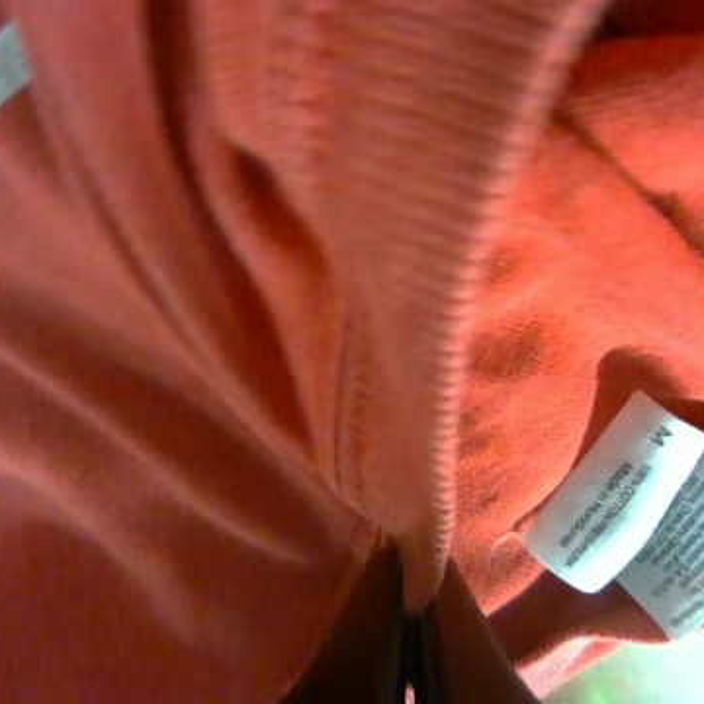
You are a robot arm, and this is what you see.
Which way the small white sewn-in label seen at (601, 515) moves to reach the fabric seen at (280, 270), left or right in the image: left.
In image terms, the vertical direction the small white sewn-in label must move to reach the fabric seen at (280, 270) is up.
